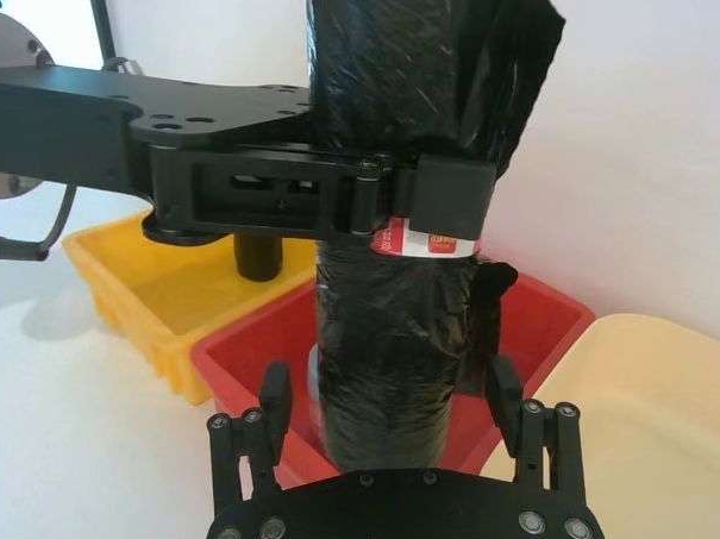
**Question:** Find the depth of the spot at pixel (150, 276).
A: 44.7 cm
B: 86.0 cm
**Answer:** A

**Question:** Answer this for the image: the spot at pixel (186, 403) closer to the camera than the spot at pixel (261, 489)?
A: No
B: Yes
**Answer:** A

**Question:** nearer the camera? the spot at pixel (151, 64) or the spot at pixel (275, 324)
A: the spot at pixel (275, 324)
B: the spot at pixel (151, 64)
**Answer:** A

**Question:** Quick one: depth of the spot at pixel (688, 192)?
A: 153.8 cm
B: 14.6 cm
C: 70.2 cm
D: 32.1 cm
**Answer:** D

**Question:** How far away does the spot at pixel (58, 356) sit from the point where this was shot?
A: 66.4 cm
B: 36.8 cm
**Answer:** B

**Question:** How much is the distance from the spot at pixel (58, 356) to the spot at pixel (688, 192)?
A: 78.0 cm
B: 125.5 cm
C: 48.5 cm
D: 30.1 cm
**Answer:** C

